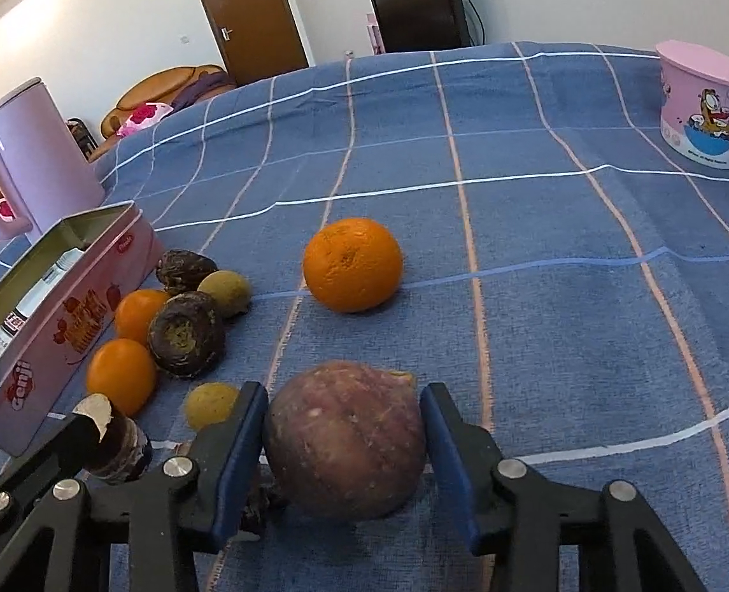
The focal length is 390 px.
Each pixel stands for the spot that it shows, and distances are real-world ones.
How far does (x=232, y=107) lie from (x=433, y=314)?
14.26 inches

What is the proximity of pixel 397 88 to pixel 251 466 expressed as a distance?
35.3 cm

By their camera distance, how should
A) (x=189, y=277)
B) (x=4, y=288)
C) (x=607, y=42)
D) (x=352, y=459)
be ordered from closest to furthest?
(x=352, y=459) < (x=189, y=277) < (x=4, y=288) < (x=607, y=42)

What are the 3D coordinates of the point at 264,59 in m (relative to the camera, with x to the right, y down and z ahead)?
(-1.061, -2.593, 3.619)

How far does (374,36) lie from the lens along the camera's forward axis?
6.515ft

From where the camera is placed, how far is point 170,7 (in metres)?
2.844

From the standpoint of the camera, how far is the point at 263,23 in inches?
132.53

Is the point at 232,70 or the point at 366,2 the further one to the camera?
the point at 232,70

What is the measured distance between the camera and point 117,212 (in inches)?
10.33

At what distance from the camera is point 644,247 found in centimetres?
16.2

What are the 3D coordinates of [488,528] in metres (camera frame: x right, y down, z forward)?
(0.024, 0.044, 0.062)

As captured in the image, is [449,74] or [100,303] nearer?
[100,303]

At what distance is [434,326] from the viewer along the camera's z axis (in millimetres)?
166

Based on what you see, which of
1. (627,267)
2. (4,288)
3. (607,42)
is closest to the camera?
(627,267)

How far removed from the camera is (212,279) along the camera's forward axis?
0.192m

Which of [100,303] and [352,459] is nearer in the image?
[352,459]

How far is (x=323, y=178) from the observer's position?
11.70 inches

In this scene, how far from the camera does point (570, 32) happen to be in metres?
0.925

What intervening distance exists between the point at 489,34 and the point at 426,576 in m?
1.734

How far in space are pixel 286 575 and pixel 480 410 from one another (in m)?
0.088

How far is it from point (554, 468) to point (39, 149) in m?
0.570

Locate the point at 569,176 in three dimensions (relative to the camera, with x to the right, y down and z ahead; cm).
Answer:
(13.7, -7.8, 22.6)

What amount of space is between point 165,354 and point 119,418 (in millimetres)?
40
